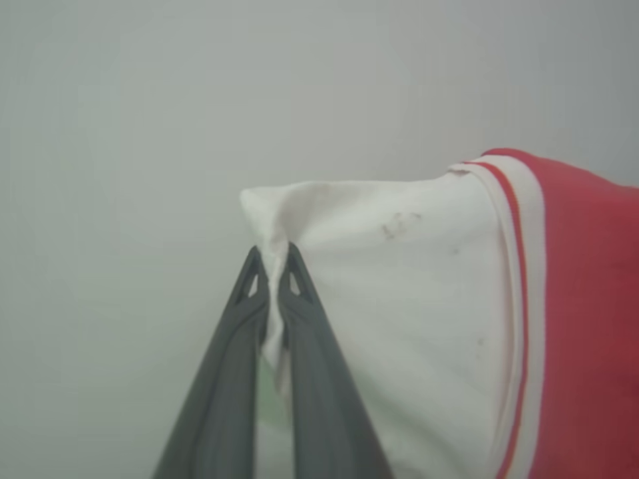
the point at (138, 82) distance from lens (cm): 29.6
the point at (192, 212) camera depth (cm): 35.5
the point at (14, 126) to the point at (138, 155) straight line (cm): 11.1
the point at (48, 108) range from camera (cm): 27.5
the point at (14, 126) distance from viewpoint (cm): 26.7
true distance the point at (253, 86) to the point at (110, 124) (cm): 14.8
depth at the point at (253, 86) (cm): 33.1
